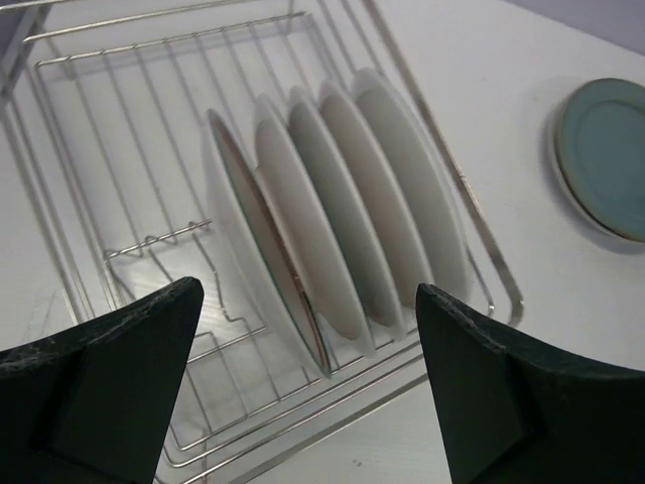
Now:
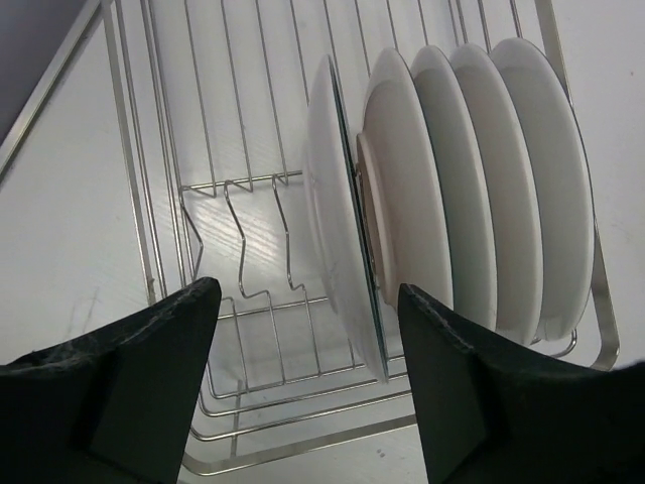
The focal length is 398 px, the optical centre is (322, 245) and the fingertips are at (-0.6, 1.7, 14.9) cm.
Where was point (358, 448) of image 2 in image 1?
[332, 460]
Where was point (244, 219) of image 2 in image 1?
[175, 272]
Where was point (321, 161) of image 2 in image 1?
[219, 200]
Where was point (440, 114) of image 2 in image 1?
[313, 140]
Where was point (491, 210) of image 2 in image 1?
[370, 216]
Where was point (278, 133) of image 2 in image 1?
[191, 188]
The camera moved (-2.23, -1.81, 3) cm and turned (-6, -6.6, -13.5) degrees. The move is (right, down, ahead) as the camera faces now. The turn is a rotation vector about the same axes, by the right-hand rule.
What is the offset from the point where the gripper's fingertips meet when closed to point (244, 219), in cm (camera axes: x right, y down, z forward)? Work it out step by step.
In image 1: (175, 272)
Lens distortion: small
Corrected for the turn = (175, 272) rotated by (6, 6.6, 13.5) degrees = (227, 202)
Disparity in x = 227 - 244 = -17 px
Pixels from centre = 227 - 322 = -95 px
Depth = (focal length * move right - pixels from centre * move ahead) / disparity = (398 * (-2.23) - (-95) * 3) / (-17) = (-887.54 - (-285)) / (-17) = -602.54 / (-17) = 35.4 cm
Right of the camera = (x - centre x) * depth / focal length = (244 - 322) * 35.4 / 398 = -6.9 cm
Down from the camera = (y - centre y) * depth / focal length = (219 - 245) * 35.4 / 398 = -2.3 cm
Offset = (right, down, depth) - fingertips = (-6.9, -2.3, 35.4) - (-0.6, 1.7, 14.9) = (-6.3, -4.0, 20.5) cm
Would the fingertips close on that exact spot? no
